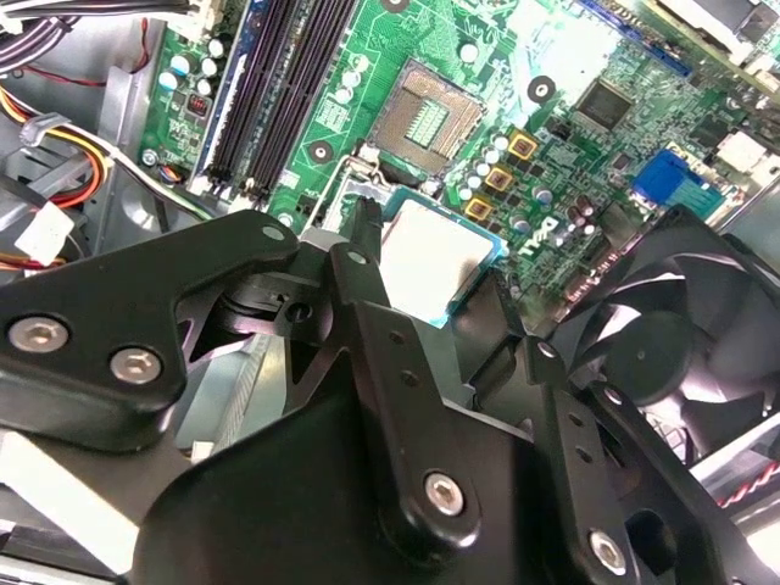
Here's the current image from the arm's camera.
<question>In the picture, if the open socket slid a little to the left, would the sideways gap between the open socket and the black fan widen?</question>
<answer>yes</answer>
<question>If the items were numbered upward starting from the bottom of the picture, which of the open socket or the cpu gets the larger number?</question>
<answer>the open socket</answer>
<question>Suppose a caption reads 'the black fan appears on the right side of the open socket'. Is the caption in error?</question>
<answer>no</answer>
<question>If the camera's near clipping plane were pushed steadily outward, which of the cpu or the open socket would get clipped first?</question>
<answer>the cpu</answer>
